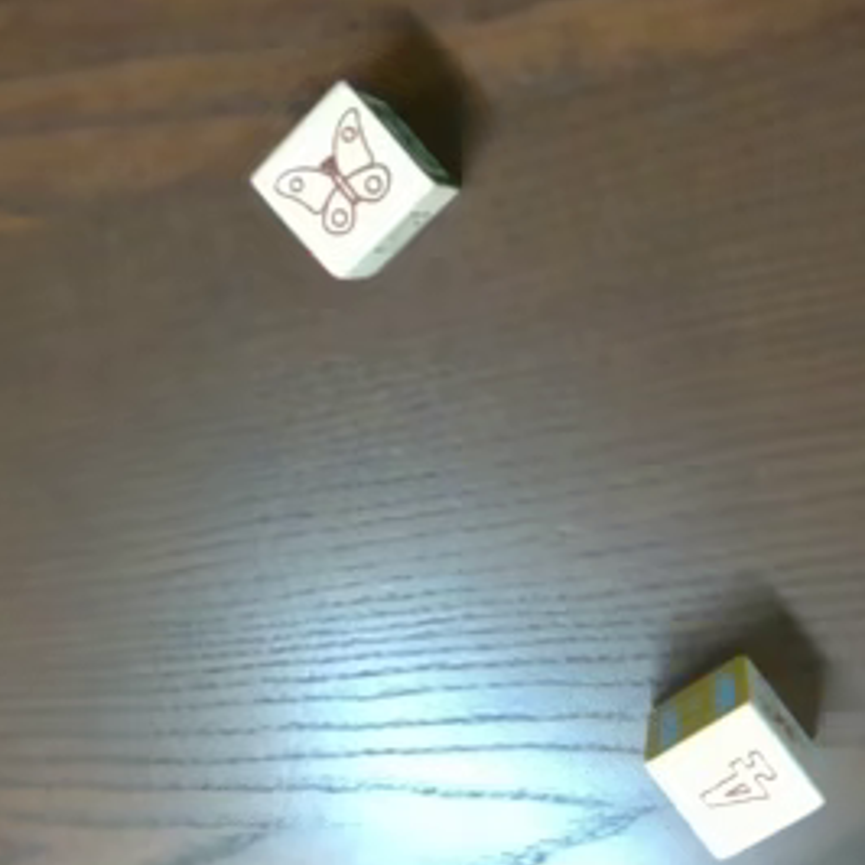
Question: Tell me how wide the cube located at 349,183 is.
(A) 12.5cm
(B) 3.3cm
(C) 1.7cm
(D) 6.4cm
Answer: (B)

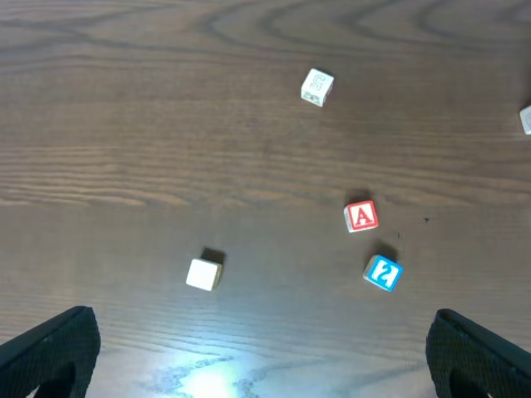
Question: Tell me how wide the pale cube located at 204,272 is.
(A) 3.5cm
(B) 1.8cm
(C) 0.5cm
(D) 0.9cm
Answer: (A)

